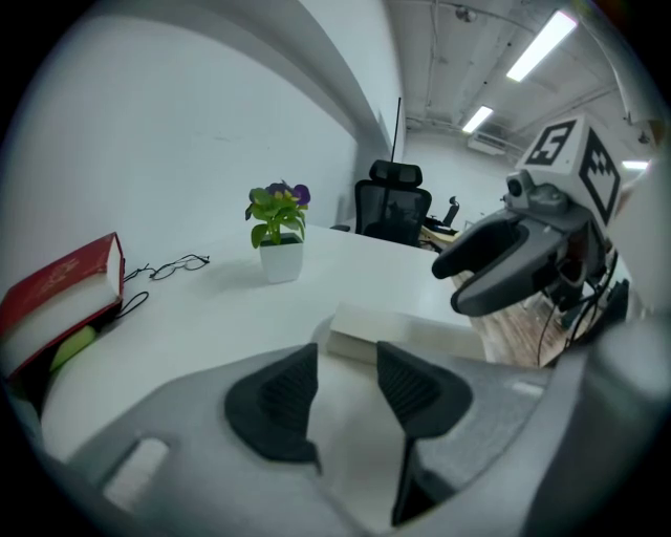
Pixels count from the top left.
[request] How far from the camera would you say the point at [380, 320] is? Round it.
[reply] Roughly 6 inches.
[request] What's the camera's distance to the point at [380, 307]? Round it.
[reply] Roughly 9 inches.
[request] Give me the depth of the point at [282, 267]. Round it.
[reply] Roughly 9 inches.
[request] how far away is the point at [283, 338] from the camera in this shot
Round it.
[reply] Roughly 6 inches.
